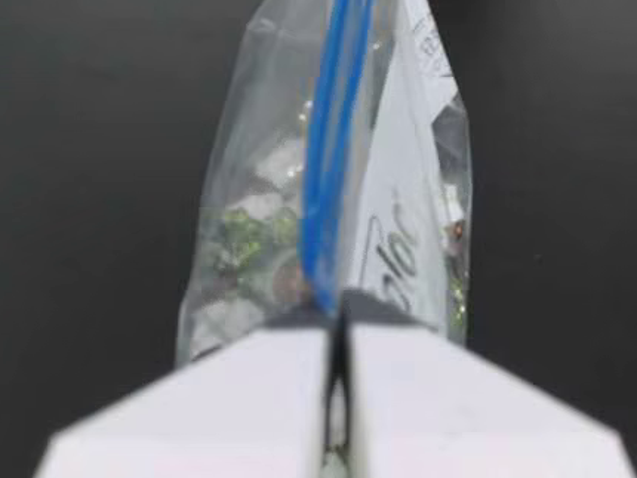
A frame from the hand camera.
pixel [612, 104] depth estimate (mm) = 354
camera depth of pixel [535, 123] (mm) = 347
estimated depth of pixel [634, 382] (mm) = 282
depth of pixel [135, 167] (mm) = 326
pixel [82, 391] distance from lens (mm) = 275
pixel [6, 432] z-depth (mm) = 266
sensor-to-pixel [99, 281] distance (mm) = 298
